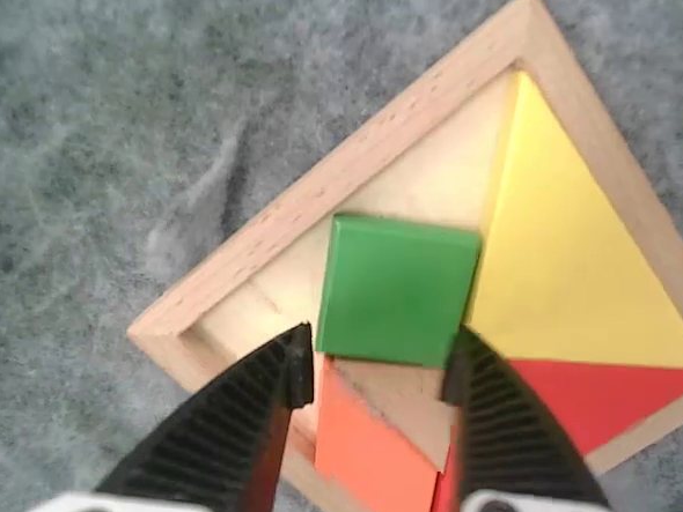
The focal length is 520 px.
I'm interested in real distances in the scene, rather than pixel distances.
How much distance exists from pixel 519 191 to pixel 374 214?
3.5 centimetres

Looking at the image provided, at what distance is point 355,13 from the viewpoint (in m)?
0.120

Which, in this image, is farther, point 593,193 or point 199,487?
point 593,193

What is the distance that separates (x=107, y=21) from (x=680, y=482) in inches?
8.32

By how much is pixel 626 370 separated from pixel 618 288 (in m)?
0.025

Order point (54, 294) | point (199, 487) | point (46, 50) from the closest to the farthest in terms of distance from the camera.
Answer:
point (199, 487) < point (46, 50) < point (54, 294)

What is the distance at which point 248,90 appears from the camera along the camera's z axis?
12.5cm

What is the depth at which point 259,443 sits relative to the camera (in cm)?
9.0

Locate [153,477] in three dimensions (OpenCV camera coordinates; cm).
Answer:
(-2.9, 3.4, 8.2)

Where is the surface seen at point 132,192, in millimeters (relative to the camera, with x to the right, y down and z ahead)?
(-53, -16, 134)

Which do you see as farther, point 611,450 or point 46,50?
point 611,450

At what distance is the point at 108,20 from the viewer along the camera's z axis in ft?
0.394

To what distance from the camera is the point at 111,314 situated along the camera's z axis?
5.71 inches

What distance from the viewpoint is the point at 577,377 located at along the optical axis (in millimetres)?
143

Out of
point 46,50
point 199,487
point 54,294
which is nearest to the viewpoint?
point 199,487

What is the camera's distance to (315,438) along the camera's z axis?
15.2 cm

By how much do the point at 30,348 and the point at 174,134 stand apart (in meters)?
0.075

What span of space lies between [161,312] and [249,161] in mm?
46

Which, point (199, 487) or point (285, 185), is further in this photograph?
point (285, 185)

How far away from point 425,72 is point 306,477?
0.380ft

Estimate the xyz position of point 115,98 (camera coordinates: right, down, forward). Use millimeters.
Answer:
(-54, -38, 126)

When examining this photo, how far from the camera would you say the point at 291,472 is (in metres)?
0.153

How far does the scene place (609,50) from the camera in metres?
0.123
